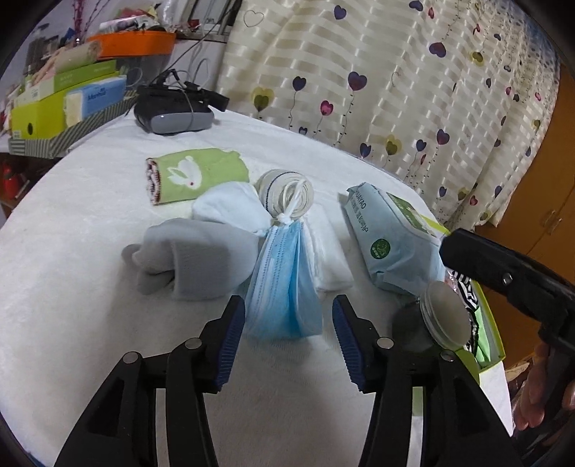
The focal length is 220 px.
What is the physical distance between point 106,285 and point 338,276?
19.6cm

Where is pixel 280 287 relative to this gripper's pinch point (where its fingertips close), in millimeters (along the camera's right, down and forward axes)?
(-4, -7, 5)

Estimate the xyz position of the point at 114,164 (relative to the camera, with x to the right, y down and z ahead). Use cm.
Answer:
(-21.9, -9.9, 20.4)

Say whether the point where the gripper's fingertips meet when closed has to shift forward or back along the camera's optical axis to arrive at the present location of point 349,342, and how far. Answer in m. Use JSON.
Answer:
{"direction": "back", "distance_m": 0.048}

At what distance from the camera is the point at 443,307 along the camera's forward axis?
0.492 feet

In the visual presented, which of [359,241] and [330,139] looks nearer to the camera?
[359,241]

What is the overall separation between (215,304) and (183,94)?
0.34 metres

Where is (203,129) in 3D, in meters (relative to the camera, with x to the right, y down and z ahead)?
(-0.150, -0.204, 0.339)

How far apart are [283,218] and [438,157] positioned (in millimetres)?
895

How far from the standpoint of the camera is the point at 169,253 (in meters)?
0.11

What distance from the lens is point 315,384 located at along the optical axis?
0.438ft

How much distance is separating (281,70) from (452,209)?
0.95 m

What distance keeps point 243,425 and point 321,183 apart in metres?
0.33

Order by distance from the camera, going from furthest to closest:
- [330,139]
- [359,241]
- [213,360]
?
[330,139] > [359,241] > [213,360]

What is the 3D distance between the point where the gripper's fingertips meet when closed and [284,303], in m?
0.005

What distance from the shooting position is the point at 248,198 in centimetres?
17.5

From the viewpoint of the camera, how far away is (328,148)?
477 millimetres

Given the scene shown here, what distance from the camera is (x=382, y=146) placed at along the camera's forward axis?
26.54 inches

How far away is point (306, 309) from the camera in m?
0.14

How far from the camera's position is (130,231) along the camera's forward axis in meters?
0.16

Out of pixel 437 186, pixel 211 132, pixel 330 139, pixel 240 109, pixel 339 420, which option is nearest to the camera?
pixel 339 420

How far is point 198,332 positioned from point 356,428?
13.5 cm

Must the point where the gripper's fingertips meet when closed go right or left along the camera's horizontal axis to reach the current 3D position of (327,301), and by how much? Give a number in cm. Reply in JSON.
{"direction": "right", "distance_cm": 3.6}

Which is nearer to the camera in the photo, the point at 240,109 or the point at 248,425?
the point at 248,425

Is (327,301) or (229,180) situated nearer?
(327,301)

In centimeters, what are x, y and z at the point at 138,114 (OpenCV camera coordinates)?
(-24.4, -21.2, 25.7)

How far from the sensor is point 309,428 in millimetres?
109
